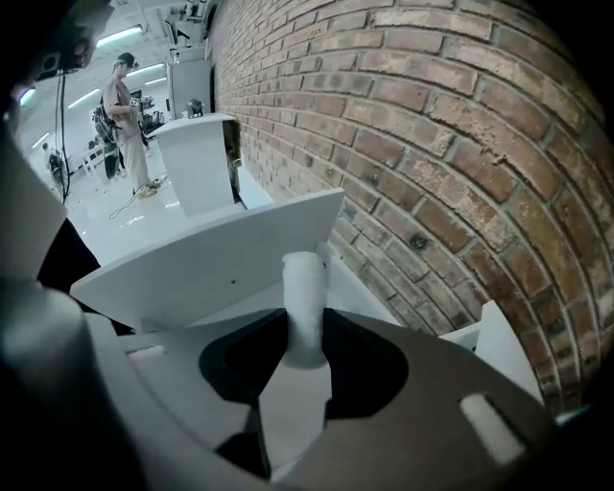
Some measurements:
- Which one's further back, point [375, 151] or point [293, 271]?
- Point [375, 151].
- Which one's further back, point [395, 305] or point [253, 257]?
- Point [395, 305].
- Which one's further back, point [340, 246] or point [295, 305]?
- Point [340, 246].
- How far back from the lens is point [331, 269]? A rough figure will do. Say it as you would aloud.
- Two hundred seventy millimetres.
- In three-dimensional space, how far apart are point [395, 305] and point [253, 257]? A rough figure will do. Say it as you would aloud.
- Four hundred five millimetres.
